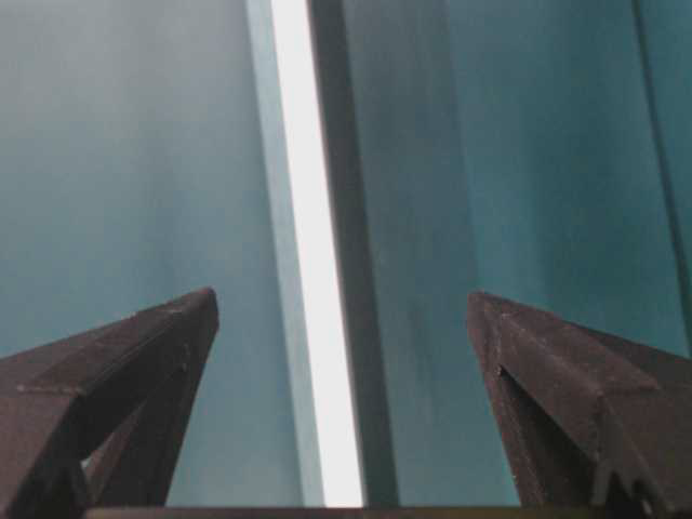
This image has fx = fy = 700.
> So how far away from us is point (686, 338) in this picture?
roughly 33.2 cm
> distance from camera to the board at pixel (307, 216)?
roughly 34.5 cm
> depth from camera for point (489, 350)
roughly 14.5 cm
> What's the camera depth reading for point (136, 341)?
roughly 11.5 cm
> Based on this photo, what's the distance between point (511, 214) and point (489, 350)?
roughly 20.8 cm
